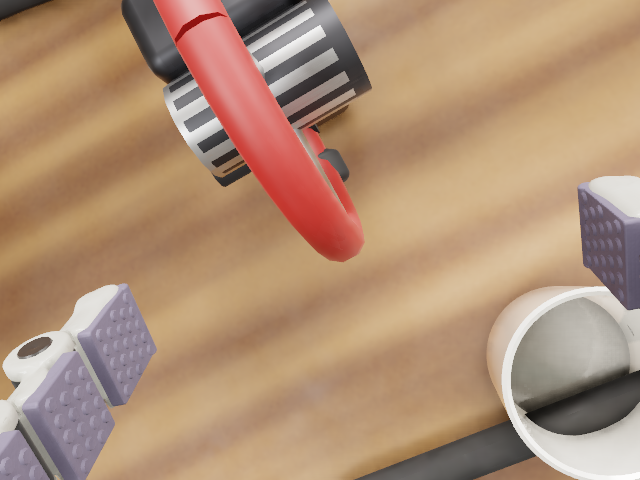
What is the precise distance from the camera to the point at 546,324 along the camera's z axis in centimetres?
34.7

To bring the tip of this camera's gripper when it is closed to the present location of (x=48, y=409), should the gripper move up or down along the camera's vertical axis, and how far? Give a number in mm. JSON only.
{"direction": "down", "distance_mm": 25}

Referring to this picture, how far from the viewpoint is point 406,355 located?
367 mm

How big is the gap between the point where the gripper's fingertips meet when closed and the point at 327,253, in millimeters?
57

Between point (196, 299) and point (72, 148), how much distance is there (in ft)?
0.480

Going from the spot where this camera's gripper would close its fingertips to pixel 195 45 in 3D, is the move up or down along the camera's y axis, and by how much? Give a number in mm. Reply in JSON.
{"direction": "up", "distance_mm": 63}

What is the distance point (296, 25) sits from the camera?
0.213 m

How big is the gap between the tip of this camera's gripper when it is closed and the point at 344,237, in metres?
0.053

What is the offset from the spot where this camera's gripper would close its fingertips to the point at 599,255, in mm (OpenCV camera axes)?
(57, -5, -16)

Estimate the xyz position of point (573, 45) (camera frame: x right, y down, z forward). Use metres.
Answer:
(0.160, -0.122, 0.359)

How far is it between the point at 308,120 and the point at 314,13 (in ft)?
0.131

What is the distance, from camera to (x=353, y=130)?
1.250 feet

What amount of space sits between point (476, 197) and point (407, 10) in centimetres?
13.3

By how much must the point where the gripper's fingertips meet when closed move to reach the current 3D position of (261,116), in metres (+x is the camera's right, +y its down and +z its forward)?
(-0.025, -0.044, 0.014)

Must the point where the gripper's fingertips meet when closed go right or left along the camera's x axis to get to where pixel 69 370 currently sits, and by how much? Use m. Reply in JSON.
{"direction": "left", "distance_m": 0.061}

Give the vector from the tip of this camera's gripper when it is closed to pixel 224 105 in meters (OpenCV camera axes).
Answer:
(-0.035, -0.047, 0.013)

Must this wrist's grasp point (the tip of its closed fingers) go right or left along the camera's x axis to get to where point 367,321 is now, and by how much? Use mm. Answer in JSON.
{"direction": "right", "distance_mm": 23}

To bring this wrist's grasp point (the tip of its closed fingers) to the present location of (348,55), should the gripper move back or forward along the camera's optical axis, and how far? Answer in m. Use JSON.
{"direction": "forward", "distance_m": 0.063}

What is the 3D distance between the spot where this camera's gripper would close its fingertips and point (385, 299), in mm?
227

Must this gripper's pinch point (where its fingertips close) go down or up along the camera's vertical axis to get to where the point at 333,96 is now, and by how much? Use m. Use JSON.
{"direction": "up", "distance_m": 0.064}
